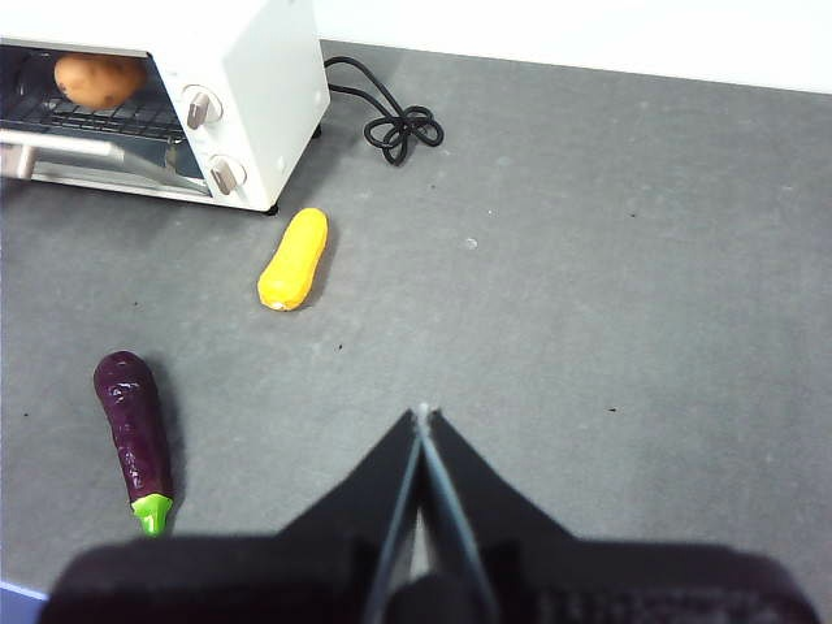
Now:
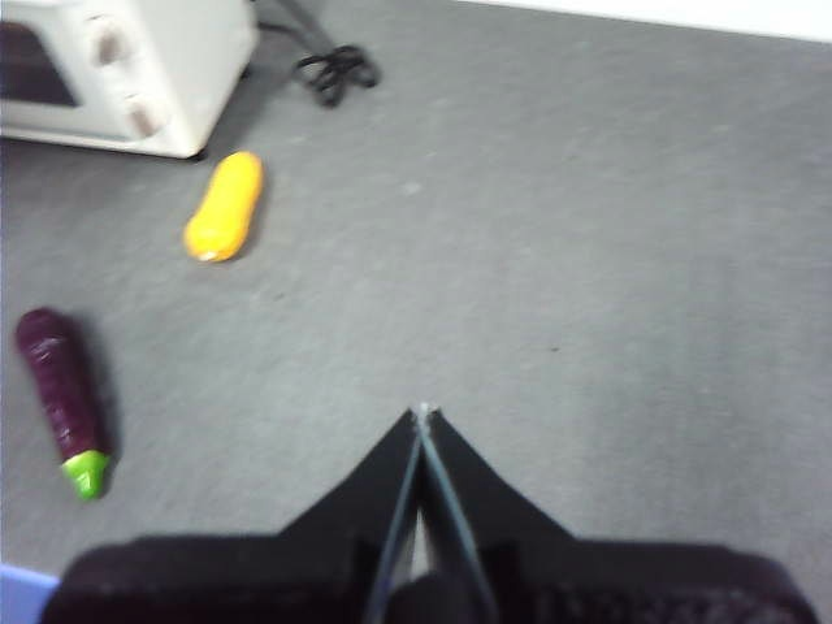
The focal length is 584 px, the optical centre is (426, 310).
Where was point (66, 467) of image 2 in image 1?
[132, 509]
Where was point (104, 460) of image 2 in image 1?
[168, 504]
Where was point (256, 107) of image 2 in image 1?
[326, 164]
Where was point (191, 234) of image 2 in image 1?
[261, 284]
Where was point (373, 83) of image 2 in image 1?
[438, 143]
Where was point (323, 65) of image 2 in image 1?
[391, 126]
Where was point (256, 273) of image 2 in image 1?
[319, 323]
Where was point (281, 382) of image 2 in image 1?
[338, 431]
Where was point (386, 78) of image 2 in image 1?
[450, 138]
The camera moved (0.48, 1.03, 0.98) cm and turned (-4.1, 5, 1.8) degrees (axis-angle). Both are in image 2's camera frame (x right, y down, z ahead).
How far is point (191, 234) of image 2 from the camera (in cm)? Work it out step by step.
In image 1: (261, 284)
Lens distortion: small
Without the rotation = (261, 284) rotated by (4.1, -5, -1.8) degrees = (202, 247)
Shift in y = 247 - 234 = 13 px
Pixels from centre = 247 - 310 = -63 px
Depth = (focal length × move down - pixels from centre × move ahead) / shift = (584 × 1.03 - (-63) × 0.98) / 13 = (601.52 - (-61.74)) / 13 = 663.26 / 13 = 51.0 cm
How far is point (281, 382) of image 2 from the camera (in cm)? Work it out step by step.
In image 1: (338, 431)
Lens distortion: small
Without the rotation = (338, 431) rotated by (4.1, -5, -1.8) degrees = (290, 393)
Shift in y = 393 - 382 = 11 px
Pixels from centre = 393 - 310 = 83 px
Depth = (focal length × move down - pixels from centre × move ahead) / shift = (584 × 1.03 - 83 × 0.98) / 11 = (601.52 - 81.34) / 11 = 520.18 / 11 = 47.3 cm
